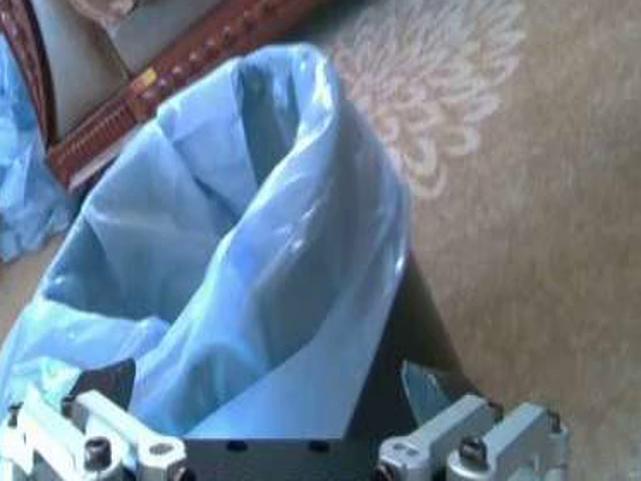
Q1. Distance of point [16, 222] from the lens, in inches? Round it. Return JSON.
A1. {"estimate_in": 52}

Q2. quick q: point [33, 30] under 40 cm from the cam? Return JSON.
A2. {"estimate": false}

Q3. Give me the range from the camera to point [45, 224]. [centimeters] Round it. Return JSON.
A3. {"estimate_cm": 129}

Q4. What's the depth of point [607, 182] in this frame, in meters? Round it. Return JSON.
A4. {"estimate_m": 0.53}

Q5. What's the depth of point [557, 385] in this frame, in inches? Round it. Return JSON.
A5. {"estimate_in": 18}

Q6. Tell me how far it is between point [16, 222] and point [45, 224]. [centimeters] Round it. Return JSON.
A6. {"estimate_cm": 10}

